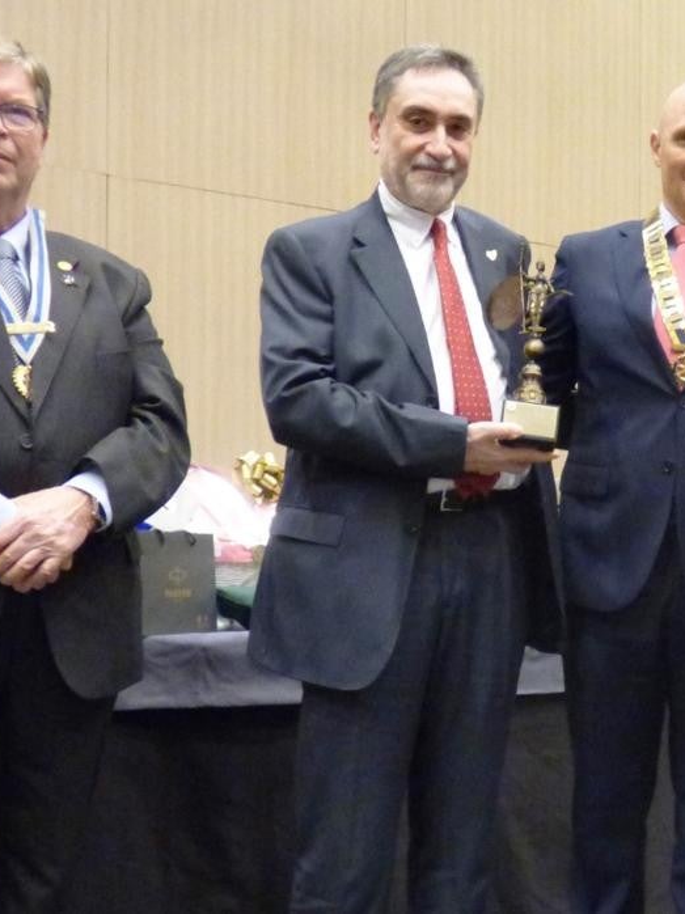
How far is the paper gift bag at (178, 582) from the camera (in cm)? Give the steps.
Edges: (177, 530), (177, 634)
Real span ≈ 19.5 cm
Span in the image = 634 − 530 = 104 px
Focal length ≈ 1780 px
Distance = focal length × real span ÷ span in the image = 1780 × 19.5 ÷ 104 = 333.8 cm
